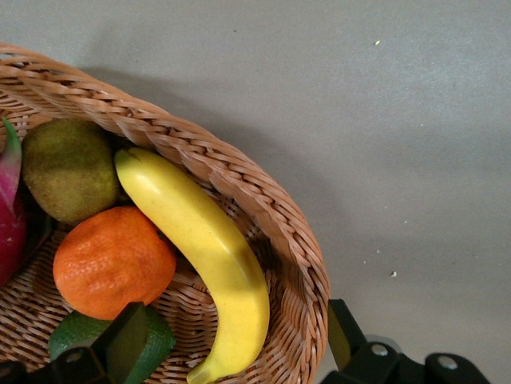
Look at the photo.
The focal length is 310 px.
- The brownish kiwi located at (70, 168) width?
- I'd say 5.5 cm.
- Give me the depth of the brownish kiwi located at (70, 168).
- 18.8 cm from the camera.
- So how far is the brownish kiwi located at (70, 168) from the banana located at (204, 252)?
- They're about 9.7 cm apart.
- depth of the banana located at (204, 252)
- I'd estimate 19.9 cm.
